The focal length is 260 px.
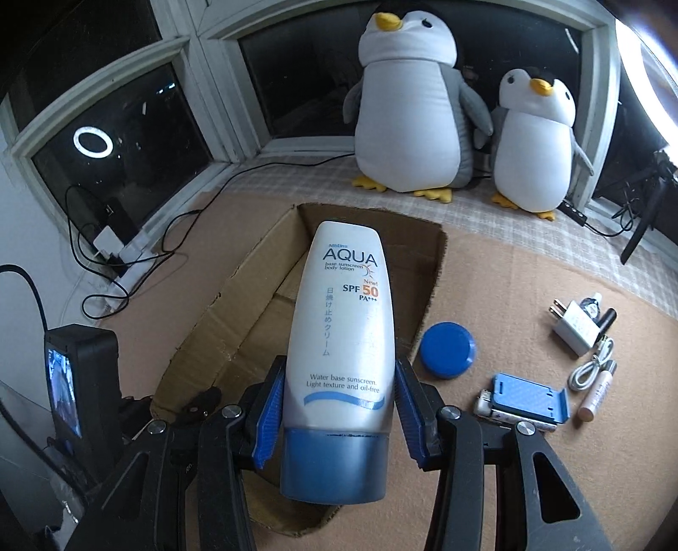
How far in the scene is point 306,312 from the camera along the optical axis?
0.112 meters

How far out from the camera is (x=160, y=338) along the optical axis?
286 millimetres

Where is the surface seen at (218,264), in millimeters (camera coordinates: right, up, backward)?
(-171, 42, -341)

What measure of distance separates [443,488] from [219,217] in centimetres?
47.7

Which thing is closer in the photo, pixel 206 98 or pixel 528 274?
pixel 528 274

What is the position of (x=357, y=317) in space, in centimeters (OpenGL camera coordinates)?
(0.7, -0.9, -10.7)

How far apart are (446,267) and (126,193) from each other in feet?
1.938

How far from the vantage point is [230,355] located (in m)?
0.243

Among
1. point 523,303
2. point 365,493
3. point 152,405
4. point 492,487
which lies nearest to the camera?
point 365,493

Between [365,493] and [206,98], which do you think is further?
[206,98]

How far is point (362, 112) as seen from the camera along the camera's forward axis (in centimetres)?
30.1

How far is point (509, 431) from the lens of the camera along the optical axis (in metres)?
0.067

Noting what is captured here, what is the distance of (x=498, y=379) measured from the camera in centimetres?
18.2

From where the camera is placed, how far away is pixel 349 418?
8.7 cm

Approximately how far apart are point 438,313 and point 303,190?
303 millimetres

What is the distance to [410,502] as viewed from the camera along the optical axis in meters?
0.149

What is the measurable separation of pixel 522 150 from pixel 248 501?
477 millimetres

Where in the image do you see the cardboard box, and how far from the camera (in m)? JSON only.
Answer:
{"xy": [271, 314], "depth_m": 0.269}
